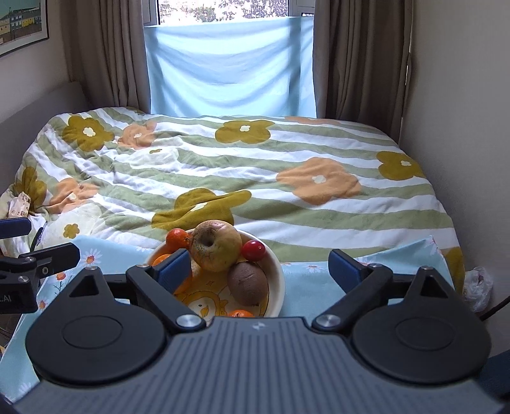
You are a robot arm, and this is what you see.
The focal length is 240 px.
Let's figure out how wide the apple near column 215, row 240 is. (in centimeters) To grasp the apple near column 215, row 240, the gripper must open about 6.9 centimeters.
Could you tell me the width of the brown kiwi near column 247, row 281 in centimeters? The brown kiwi near column 247, row 281 measures 4.8 centimeters across.
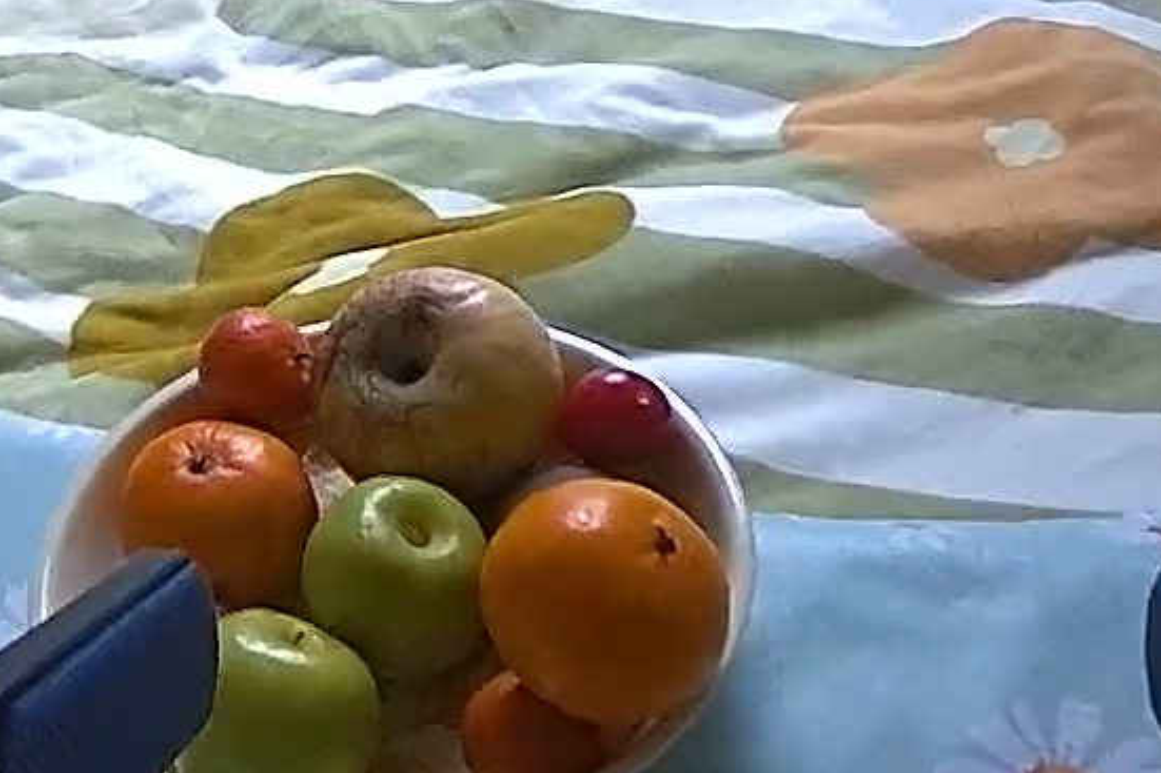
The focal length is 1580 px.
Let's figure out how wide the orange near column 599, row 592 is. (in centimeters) To grasp the orange near column 599, row 592, the gripper must open about 6.1 centimeters.
